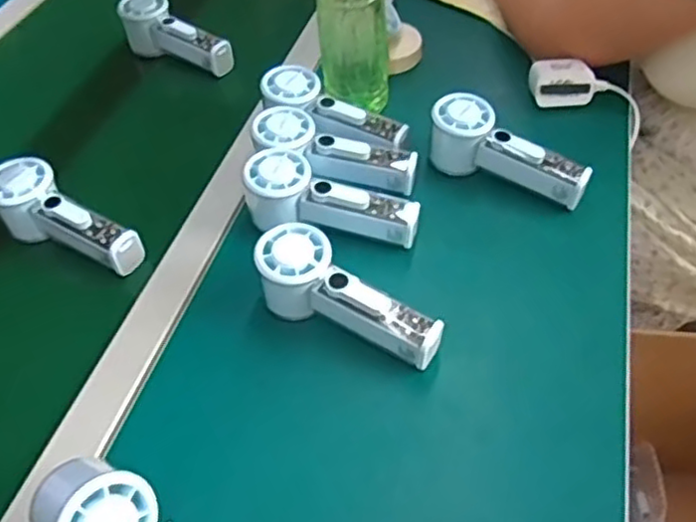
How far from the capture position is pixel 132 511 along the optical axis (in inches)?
16.33

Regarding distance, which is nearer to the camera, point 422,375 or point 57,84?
point 422,375

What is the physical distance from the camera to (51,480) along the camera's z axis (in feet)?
1.464

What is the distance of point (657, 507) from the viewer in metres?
1.050

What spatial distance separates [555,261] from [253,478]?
308mm

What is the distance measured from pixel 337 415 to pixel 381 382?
0.040 meters

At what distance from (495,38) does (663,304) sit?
0.399 meters

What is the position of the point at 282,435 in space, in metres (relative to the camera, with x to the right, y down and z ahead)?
(-0.046, 0.123, 0.495)

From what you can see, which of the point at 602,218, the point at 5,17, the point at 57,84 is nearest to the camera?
the point at 602,218

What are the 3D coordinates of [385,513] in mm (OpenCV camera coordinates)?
(25, 166, 457)

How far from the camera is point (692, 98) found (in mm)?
737

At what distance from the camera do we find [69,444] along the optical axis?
0.479 m

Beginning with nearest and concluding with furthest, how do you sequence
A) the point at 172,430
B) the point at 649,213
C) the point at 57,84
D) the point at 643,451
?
the point at 172,430 < the point at 649,213 < the point at 643,451 < the point at 57,84

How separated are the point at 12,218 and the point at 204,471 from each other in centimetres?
30.5

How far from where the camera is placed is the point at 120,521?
410 millimetres

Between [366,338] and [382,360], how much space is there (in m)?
0.020

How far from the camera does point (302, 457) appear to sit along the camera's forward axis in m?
0.484

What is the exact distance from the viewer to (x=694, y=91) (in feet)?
2.377

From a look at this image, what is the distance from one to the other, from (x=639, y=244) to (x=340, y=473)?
512 mm

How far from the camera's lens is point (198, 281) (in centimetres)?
58.2

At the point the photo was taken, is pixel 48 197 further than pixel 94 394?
Yes

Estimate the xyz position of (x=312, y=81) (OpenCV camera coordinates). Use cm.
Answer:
(-3.4, -17.7, 65.6)

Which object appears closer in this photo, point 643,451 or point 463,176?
point 463,176
